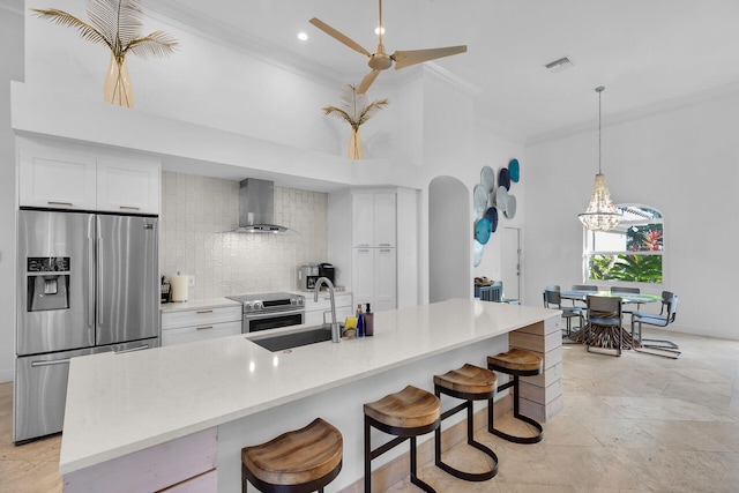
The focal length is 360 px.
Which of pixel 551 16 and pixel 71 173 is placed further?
pixel 551 16

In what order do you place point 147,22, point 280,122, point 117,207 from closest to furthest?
point 117,207
point 147,22
point 280,122

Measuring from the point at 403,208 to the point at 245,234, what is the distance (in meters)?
1.97

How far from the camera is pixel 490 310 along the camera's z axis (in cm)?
294

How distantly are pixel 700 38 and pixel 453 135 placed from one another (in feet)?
9.39

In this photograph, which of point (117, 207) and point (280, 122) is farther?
point (280, 122)

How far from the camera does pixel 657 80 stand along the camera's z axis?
5.08 metres

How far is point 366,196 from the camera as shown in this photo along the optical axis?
4637 millimetres

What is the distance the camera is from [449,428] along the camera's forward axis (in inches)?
97.7

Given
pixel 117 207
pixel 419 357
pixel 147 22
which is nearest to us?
pixel 419 357

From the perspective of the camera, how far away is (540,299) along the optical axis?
759 cm

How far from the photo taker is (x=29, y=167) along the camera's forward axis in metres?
2.62

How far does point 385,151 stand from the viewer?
5.05 meters

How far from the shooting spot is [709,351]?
4781 millimetres

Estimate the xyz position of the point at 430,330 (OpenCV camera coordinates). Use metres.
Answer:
(0.37, 0.52, 2.22)

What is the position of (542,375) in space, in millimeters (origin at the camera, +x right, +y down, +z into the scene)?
(1358, 1017, 2842)

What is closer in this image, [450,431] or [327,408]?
[327,408]

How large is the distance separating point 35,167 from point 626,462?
4568 millimetres

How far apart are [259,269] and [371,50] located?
2918 mm

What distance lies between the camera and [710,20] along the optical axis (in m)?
3.75

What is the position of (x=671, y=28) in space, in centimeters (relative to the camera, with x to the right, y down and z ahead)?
(325, -235, 388)

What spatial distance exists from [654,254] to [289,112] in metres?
6.41

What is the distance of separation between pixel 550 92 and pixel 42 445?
6.94 metres
